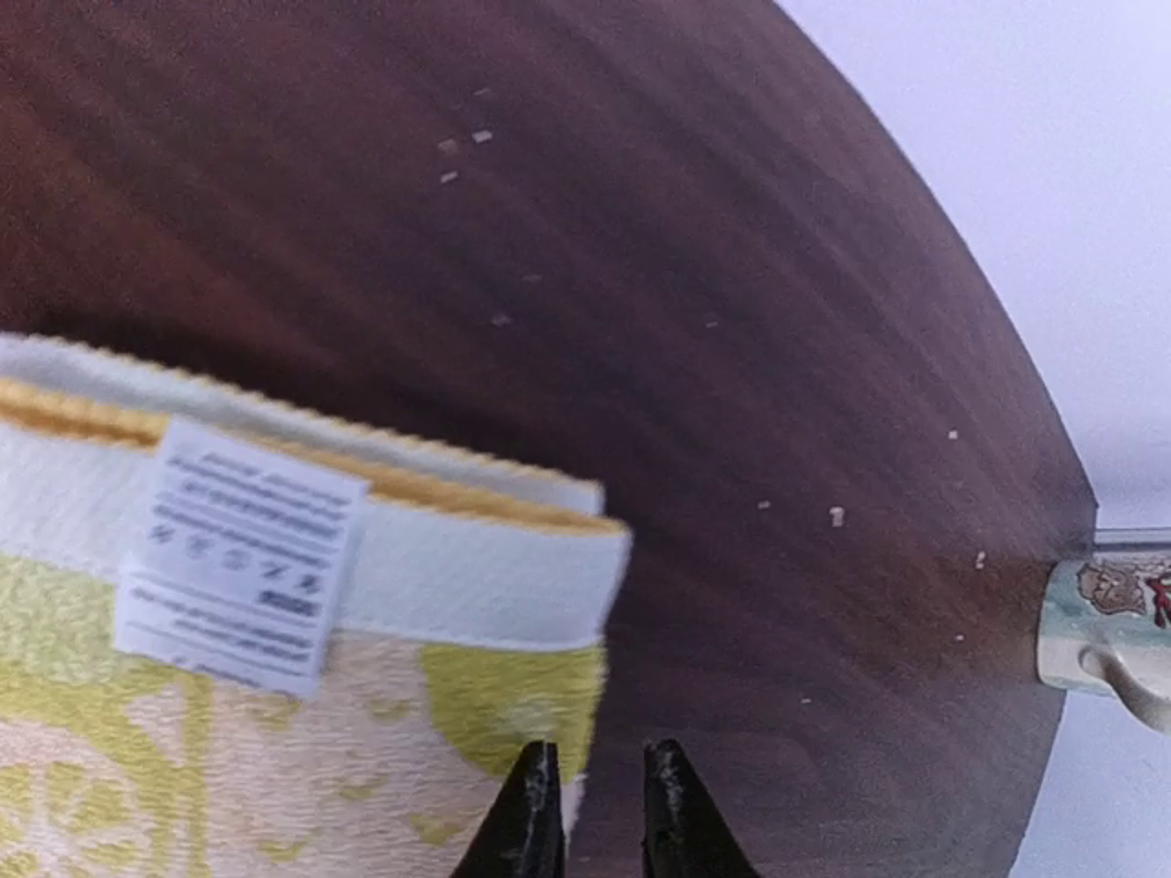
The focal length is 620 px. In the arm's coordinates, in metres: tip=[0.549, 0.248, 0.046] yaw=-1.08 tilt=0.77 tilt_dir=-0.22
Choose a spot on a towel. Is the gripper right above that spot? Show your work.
Towel: at (143, 767)
Going straight down, the gripper lands at: (582, 755)
Gap right in the image ≈ -0.072 m
Gap up in the image ≈ 0.003 m
Image right, in the arm's axes = (cos(yaw), sin(yaw)) = (cos(-1.08), sin(-1.08)) = (0.471, -0.882)
Image up, in the arm's axes = (-sin(yaw), cos(yaw)) = (0.882, 0.471)
Move = gap right · image right + gap up · image up = -0.072 · (0.471, -0.882) + 0.003 · (0.882, 0.471) = (-0.031, 0.065) m
Goal = tip + move = (0.549, 0.248) + (-0.031, 0.065) = (0.518, 0.313) m
Distance to move = √((-0.031)² + 0.065²) = 0.072 m
Lined up (within 0.02 m)? 0.072 ≥ 0.02, so no
